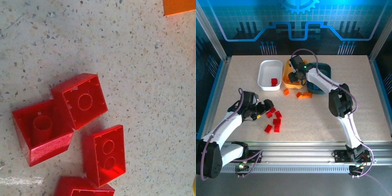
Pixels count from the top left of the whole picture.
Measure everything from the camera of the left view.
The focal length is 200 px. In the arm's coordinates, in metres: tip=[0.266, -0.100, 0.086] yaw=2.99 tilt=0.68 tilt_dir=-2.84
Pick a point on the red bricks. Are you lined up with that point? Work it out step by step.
Red bricks: pixel (80, 100)
Spot straight below the gripper: (49, 145)
Offset right in the picture: about 0.028 m
Offset up in the picture: about 0.027 m
Picture right, in the arm's axes = (cos(yaw), sin(yaw)) = (cos(2.99), sin(2.99)) = (-0.989, 0.151)
Picture up, in the arm's axes = (-sin(yaw), cos(yaw)) = (-0.151, -0.989)
Move = offset right * picture right + offset up * picture up = 0.028 * (-0.989, 0.151) + 0.027 * (-0.151, -0.989) = (-0.032, -0.022) m
New position = tip + move = (0.266, -0.100) + (-0.032, -0.022) = (0.234, -0.122) m
Distance to move = sqrt((-0.032)^2 + (-0.022)^2) = 0.039 m
Lined up (within 0.02 m)? 0.039 >= 0.02, so no
